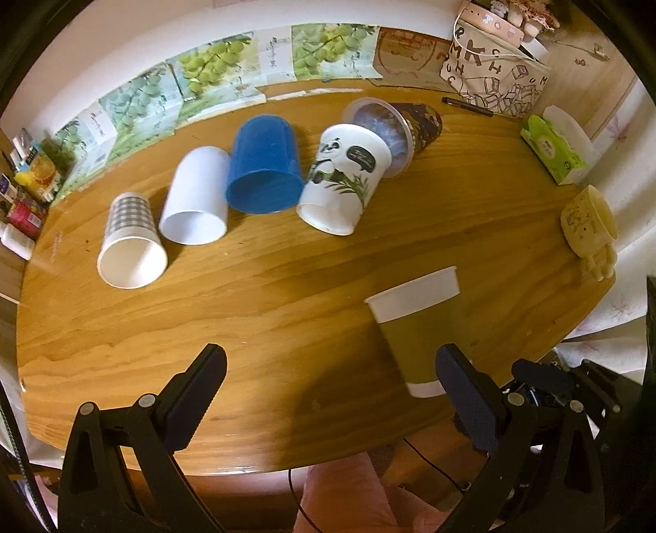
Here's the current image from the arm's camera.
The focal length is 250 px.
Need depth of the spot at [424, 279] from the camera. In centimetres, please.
I'd say 15.0 cm.
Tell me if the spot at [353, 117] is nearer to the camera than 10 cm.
No
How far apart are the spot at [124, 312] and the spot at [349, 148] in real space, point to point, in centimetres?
About 27.9 cm.
